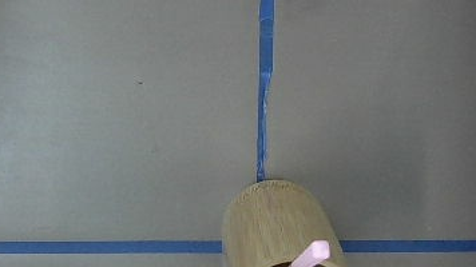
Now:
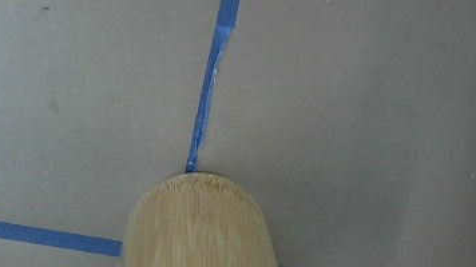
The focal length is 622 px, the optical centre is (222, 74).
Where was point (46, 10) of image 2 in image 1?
[140, 84]
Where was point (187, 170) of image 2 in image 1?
[258, 180]
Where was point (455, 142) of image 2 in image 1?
[450, 124]
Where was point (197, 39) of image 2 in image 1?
[248, 85]
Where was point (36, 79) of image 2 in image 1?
[141, 133]
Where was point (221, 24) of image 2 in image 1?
[262, 71]
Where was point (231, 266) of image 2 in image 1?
[301, 232]
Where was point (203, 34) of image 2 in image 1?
[252, 80]
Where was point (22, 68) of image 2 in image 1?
[130, 128]
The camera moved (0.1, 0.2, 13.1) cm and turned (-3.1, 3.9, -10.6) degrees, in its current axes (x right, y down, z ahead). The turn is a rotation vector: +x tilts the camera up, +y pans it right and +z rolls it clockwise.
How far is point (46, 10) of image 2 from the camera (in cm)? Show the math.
Match in image 1: (140, 84)
Lens distortion: small
With the camera's turn undone = (140, 84) rotated by (3.1, -3.9, 10.6) degrees = (99, 31)
Shift in x = 99 - 46 = 53 px
Pixels from centre = 99 - 222 = -123 px
Depth = (focal length * move right - pixels from centre * move ahead) / shift = (622 * 0.1 - (-123) * 13.1) / 53 = (62.2 - (-1611.3)) / 53 = 1673.5 / 53 = 31.6 cm
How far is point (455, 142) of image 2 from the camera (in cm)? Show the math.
Match in image 1: (450, 124)
Lens distortion: small
With the camera's turn undone = (450, 124) rotated by (3.1, -3.9, 10.6) degrees = (393, 126)
Shift in x = 393 - 455 = -62 px
Pixels from centre = 393 - 222 = 171 px
Depth = (focal length * move right - pixels from centre * move ahead) / shift = (622 * 0.1 - 171 * 13.1) / (-62) = (62.2 - 2240.1) / (-62) = -2177.9 / (-62) = 35.1 cm
